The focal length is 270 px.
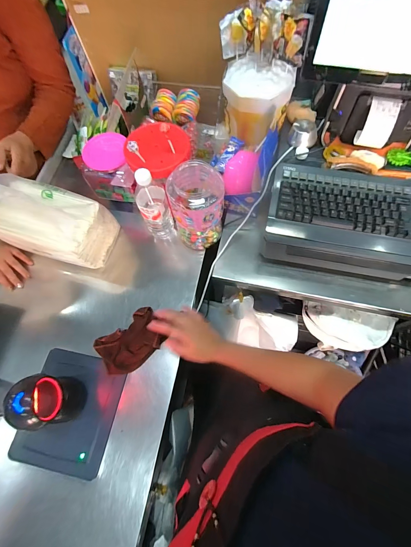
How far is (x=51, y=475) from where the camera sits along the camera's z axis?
56.6 cm

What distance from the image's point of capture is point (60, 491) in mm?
546

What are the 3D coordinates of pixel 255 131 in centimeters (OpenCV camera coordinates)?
(12.9, -35.9, 67.9)

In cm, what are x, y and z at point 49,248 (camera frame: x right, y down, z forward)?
(-36.0, -5.8, 63.2)

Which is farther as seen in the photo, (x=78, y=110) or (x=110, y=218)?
(x=78, y=110)

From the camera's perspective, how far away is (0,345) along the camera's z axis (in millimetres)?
687

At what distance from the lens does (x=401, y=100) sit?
54.3cm

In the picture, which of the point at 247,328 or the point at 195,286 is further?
the point at 247,328

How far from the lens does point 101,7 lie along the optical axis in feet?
2.197

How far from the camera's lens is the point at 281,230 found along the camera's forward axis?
0.608m

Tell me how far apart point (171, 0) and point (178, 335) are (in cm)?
78.7

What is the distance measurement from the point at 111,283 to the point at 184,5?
729 millimetres

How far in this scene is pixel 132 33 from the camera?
2.336 feet

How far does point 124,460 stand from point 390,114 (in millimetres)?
905

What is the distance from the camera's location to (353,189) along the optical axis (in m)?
0.600

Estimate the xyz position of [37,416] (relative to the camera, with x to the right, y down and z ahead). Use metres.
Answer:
(-0.289, 0.249, 0.471)

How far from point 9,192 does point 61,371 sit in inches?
16.27

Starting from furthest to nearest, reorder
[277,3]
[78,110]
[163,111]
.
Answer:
[78,110] > [163,111] > [277,3]

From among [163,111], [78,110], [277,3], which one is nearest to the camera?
[277,3]

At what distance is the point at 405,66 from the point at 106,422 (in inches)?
38.92

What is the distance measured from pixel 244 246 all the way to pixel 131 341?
1.209 feet

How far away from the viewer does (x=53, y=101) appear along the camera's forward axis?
764 mm

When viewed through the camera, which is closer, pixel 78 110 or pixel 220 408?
pixel 220 408
